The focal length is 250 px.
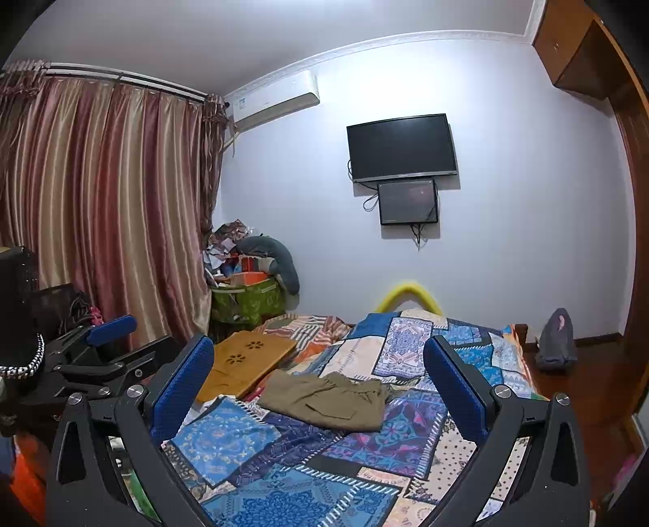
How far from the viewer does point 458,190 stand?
4.732 feet

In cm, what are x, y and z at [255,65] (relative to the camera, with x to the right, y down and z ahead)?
(-56.6, -186.2, 167.0)

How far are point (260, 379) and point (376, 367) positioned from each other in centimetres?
41.4

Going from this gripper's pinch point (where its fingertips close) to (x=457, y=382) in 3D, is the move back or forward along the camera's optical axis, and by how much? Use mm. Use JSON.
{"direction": "back", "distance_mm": 40}

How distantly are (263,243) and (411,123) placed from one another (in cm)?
145.8

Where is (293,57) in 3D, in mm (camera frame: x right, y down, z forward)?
(-213, -1892, 1636)

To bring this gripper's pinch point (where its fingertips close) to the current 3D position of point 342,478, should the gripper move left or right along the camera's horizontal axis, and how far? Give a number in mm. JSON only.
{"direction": "right", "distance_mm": 39}

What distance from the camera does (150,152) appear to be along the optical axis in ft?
5.064

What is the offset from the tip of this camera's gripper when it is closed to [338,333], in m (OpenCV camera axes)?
(0.108, 0.295, 1.130)

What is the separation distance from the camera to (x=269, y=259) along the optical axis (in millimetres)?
1961

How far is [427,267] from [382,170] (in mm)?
738

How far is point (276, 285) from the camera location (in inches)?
79.62

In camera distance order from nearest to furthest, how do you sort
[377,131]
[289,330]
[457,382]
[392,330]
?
1. [457,382]
2. [392,330]
3. [289,330]
4. [377,131]

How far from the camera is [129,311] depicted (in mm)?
1310

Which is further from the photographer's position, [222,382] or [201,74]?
[201,74]

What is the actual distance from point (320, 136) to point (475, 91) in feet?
4.257

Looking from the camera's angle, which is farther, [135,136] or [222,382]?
[135,136]

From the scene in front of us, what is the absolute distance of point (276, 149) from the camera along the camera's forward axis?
2003 mm

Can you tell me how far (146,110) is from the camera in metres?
1.407

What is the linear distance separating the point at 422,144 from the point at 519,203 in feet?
2.628

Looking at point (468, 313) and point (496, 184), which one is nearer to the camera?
point (496, 184)

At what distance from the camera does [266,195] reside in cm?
211.5

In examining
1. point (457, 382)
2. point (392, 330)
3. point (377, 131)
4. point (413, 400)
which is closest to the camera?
point (457, 382)

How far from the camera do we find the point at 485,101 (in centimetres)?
117.7

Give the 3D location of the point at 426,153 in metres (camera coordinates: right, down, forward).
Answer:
(0.724, -0.766, 1.423)

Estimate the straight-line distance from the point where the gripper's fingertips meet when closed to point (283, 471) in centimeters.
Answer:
38.9

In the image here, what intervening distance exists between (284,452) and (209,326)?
5.553 ft
